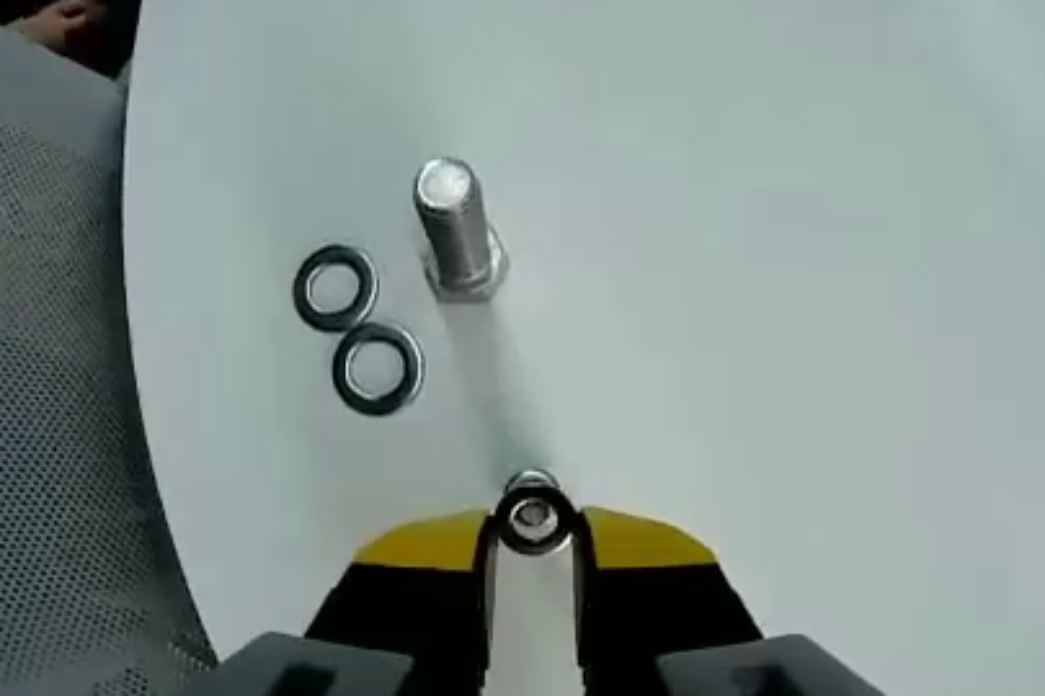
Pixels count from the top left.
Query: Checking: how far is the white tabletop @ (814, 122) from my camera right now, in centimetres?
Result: 24.0 centimetres
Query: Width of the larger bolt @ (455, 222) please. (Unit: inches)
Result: 0.8 inches
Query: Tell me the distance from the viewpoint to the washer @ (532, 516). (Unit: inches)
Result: 4.8 inches
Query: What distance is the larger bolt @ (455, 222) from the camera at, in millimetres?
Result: 154 millimetres
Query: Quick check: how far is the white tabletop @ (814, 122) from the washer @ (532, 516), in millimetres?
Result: 233 millimetres
